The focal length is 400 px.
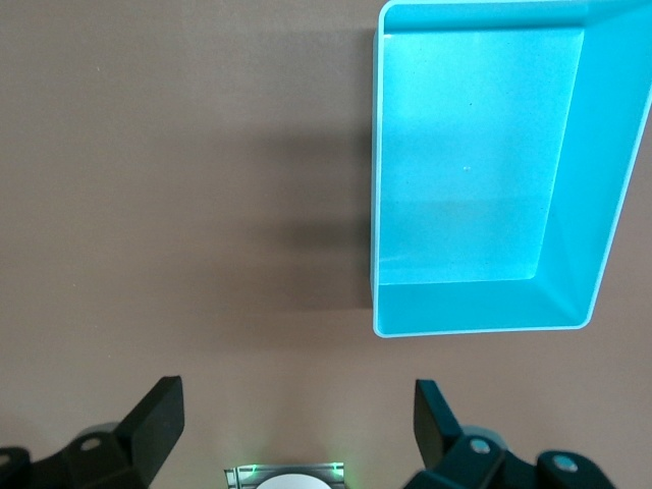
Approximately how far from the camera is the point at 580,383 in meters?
0.595

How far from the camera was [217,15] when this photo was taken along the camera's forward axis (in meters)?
0.396

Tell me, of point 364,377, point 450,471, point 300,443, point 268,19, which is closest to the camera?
point 450,471

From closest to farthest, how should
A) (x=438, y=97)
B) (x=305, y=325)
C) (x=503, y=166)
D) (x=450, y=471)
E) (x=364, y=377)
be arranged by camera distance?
1. (x=450, y=471)
2. (x=438, y=97)
3. (x=503, y=166)
4. (x=305, y=325)
5. (x=364, y=377)

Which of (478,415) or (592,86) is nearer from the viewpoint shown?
(592,86)

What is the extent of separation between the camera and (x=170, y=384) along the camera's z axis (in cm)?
14.0

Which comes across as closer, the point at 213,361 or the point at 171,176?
the point at 171,176

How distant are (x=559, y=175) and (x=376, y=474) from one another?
0.543 m

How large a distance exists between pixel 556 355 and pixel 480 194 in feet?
0.936

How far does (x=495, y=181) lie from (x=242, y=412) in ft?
1.583

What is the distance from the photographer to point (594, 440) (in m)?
0.644

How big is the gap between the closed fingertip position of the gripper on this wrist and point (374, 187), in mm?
298

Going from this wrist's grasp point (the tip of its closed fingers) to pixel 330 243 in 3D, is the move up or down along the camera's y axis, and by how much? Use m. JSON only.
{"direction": "up", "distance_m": 0.062}

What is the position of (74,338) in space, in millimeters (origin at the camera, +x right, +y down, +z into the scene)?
(-348, 127, 536)

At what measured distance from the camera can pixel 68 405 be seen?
58.1 cm

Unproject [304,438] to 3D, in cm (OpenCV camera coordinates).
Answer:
(-3.9, 30.5, 62.1)

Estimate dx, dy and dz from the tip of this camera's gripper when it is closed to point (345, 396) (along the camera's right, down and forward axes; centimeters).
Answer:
(3.7, 16.6, 42.6)

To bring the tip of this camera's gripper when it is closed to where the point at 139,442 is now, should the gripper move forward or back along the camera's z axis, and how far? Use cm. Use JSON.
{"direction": "back", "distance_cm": 4.8}

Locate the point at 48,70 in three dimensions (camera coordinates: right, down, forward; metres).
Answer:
(-0.294, -0.184, 0.409)

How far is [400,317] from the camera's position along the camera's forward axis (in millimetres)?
454

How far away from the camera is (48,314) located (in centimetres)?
52.0

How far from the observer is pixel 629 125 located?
1.201 feet

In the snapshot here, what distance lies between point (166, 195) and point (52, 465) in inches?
15.61

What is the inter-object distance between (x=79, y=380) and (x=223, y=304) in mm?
252

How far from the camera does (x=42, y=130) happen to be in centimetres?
43.1

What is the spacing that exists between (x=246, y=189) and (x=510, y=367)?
17.95 inches

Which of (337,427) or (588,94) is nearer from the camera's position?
(588,94)
